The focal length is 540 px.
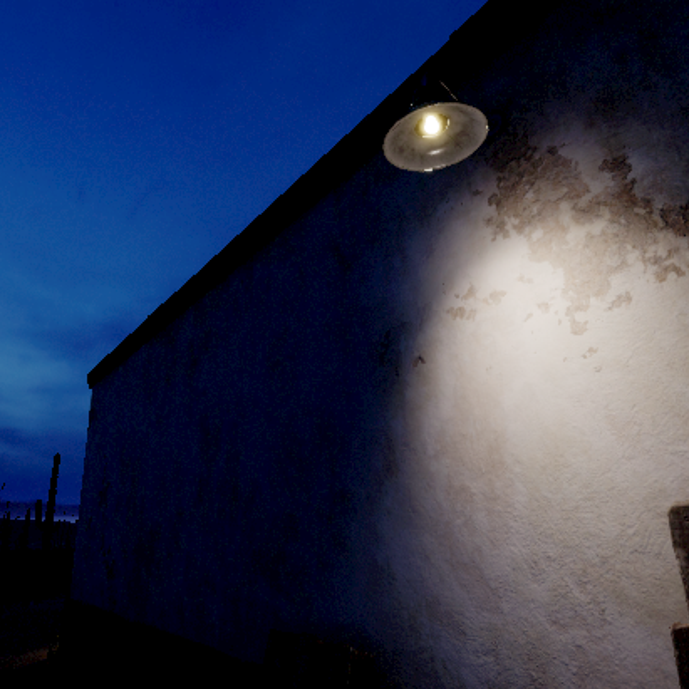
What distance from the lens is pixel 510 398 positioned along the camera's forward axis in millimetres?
2595

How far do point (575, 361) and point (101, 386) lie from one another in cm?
769

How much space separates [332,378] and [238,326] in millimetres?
1524

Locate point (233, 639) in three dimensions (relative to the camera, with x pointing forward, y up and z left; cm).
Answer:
(411, -219, 85)

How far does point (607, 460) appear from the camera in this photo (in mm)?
2246

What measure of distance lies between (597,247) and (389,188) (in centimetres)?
144

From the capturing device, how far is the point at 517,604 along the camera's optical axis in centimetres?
245

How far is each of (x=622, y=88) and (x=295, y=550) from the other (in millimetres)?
3157

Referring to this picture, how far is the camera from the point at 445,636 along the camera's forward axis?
270 cm

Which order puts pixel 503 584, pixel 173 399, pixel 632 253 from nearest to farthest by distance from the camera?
pixel 632 253 → pixel 503 584 → pixel 173 399

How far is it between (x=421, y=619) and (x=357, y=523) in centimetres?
61

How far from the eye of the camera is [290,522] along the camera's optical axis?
3.77 meters

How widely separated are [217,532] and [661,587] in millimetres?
3374

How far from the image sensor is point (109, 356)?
7.87m

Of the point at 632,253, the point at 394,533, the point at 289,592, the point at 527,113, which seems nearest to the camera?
the point at 632,253

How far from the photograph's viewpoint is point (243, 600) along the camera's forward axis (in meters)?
4.08

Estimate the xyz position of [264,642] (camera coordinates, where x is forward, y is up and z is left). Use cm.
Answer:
(381, -203, 57)

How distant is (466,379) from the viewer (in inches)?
110

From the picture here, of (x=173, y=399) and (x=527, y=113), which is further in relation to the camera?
(x=173, y=399)

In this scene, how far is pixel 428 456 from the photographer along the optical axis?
9.57 feet

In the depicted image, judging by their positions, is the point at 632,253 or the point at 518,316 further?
the point at 518,316

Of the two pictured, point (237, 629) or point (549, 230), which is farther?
point (237, 629)

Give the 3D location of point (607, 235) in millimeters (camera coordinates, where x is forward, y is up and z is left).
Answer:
(2346, 457, -1063)
